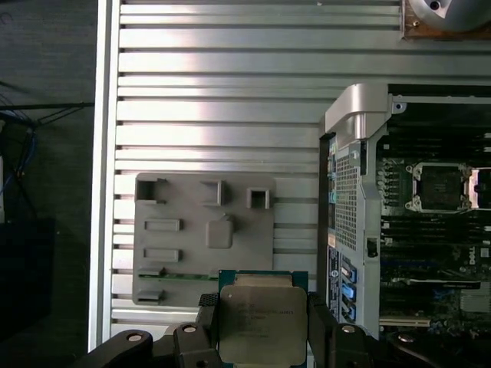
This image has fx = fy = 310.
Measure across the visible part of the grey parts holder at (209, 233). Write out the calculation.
True size ≈ 21.7 cm
Opposite edges: (135, 238), (273, 241)
Size in pixels = √((273 − 135)² + (241 − 238)²) = 138 px
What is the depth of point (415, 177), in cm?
45.0
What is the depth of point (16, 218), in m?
1.348
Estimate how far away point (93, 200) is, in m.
0.490
